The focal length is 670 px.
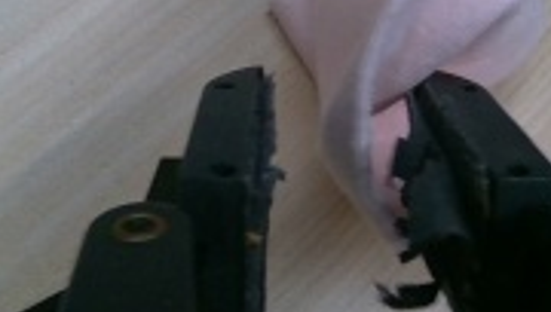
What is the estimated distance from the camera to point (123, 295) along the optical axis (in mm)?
64

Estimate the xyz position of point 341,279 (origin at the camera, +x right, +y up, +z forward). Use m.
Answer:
(0.014, -0.026, 0.144)

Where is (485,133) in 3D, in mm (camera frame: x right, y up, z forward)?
(27, 3, 86)

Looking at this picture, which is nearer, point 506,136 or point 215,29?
point 506,136

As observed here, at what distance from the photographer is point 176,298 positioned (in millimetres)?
64

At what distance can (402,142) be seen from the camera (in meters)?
0.096

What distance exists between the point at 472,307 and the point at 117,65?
0.302 ft

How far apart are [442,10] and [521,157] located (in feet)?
0.103

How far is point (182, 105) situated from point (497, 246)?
0.083 m

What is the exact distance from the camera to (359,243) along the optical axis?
14.7 centimetres

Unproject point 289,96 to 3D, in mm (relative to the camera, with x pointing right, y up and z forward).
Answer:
(3, 14, 152)

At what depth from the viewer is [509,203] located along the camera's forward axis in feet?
0.252

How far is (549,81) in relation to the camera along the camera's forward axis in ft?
0.570

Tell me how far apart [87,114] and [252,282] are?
7.0 cm

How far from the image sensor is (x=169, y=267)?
0.068 m

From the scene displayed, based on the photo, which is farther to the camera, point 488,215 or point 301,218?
point 301,218

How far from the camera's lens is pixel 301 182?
14.7 cm

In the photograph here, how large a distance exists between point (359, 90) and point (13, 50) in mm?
79

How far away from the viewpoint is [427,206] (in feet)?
0.280

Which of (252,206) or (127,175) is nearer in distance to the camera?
(252,206)

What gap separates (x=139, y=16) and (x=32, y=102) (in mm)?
30
